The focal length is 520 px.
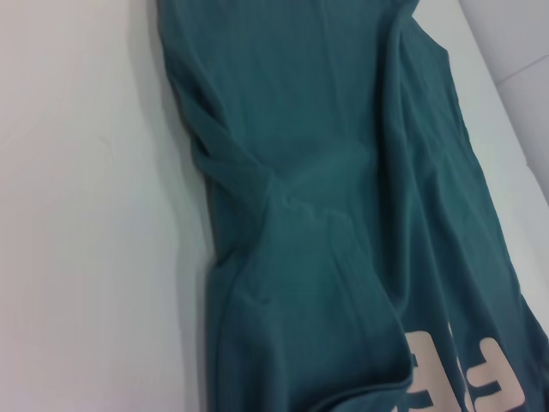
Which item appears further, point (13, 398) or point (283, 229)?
point (283, 229)

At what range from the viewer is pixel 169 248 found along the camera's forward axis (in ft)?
0.67

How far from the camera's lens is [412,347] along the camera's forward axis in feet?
1.01

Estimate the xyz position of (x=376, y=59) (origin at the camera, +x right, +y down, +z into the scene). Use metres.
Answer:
(0.096, -0.135, 0.471)

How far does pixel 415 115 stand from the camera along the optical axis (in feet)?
1.57

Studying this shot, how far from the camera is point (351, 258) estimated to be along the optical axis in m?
0.28

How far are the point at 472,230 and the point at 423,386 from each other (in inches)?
8.65

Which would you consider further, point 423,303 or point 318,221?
point 423,303

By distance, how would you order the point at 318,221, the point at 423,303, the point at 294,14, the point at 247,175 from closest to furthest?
the point at 247,175 → the point at 318,221 → the point at 423,303 → the point at 294,14

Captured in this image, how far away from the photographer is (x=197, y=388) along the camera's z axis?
0.19 meters

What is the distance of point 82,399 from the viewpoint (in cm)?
15.6

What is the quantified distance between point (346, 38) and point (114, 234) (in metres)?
0.32

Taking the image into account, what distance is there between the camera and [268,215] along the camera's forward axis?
0.22 metres

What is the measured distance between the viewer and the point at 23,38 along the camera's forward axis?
194 millimetres

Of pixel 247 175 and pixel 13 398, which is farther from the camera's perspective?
pixel 247 175

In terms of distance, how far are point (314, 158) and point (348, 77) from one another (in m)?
0.14

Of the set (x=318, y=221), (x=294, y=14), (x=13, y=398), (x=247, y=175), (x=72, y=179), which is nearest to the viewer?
(x=13, y=398)

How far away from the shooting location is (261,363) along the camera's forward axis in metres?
0.19

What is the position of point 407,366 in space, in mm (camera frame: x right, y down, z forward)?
(68, 76, 257)

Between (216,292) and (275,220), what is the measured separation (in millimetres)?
42

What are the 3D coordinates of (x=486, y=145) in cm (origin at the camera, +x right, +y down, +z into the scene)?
(28.7, -8.5, 69.4)

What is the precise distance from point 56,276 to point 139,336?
3.4cm
